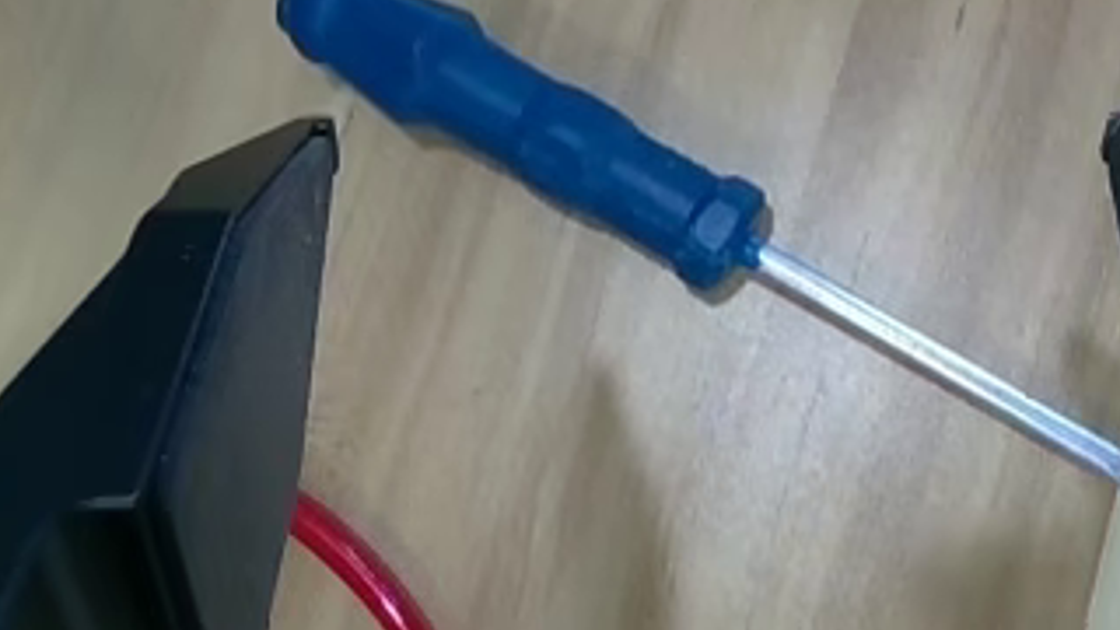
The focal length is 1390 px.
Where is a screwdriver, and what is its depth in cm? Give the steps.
Pixel: (414, 50)
Edges: (694, 284), (750, 183)
Span in the image = √((750 − 694)² + (284 − 183)²) = 115 px
Actual span ≈ 1.8 cm
Depth = focal length × actual span ÷ span in the image = 1390 × 1.8 ÷ 115 = 21.8 cm
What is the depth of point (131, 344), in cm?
9.1
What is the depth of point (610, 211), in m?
0.216
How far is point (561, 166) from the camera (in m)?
0.216
